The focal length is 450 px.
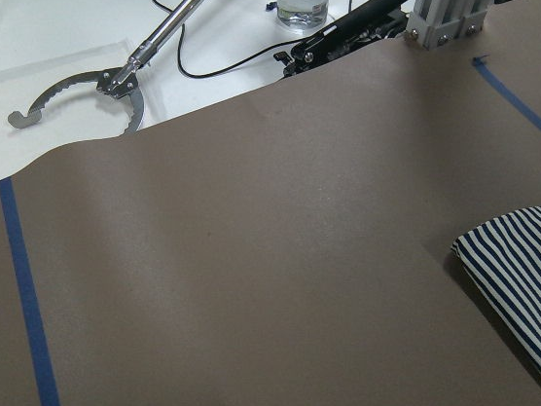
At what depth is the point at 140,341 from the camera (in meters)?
0.27

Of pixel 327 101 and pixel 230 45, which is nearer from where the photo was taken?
pixel 327 101

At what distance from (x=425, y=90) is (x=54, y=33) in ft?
1.66

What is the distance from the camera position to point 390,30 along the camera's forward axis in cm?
54.9

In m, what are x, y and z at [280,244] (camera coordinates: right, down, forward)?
(0.007, 0.028, 0.307)

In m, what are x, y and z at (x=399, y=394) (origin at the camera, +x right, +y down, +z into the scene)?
(0.072, 0.107, 0.251)

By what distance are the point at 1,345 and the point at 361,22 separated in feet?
1.53

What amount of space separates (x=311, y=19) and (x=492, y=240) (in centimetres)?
42.2

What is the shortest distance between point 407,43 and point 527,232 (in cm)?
21.6

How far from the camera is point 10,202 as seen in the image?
333mm

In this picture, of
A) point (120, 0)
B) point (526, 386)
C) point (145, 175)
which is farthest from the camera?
point (120, 0)

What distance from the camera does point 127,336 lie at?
10.79 inches

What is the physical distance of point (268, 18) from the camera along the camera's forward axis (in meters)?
0.63

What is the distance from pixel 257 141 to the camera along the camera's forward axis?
36.0cm

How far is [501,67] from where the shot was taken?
0.40m

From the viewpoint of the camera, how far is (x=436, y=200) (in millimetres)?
325

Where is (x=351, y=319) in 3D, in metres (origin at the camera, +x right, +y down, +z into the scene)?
(0.050, 0.071, 0.276)

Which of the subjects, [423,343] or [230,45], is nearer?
[423,343]

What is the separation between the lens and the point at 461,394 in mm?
250

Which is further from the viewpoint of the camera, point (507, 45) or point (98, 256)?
point (507, 45)

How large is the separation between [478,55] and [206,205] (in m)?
0.28

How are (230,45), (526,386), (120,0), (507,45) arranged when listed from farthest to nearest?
1. (120,0)
2. (230,45)
3. (507,45)
4. (526,386)

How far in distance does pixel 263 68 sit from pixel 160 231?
12.82 inches
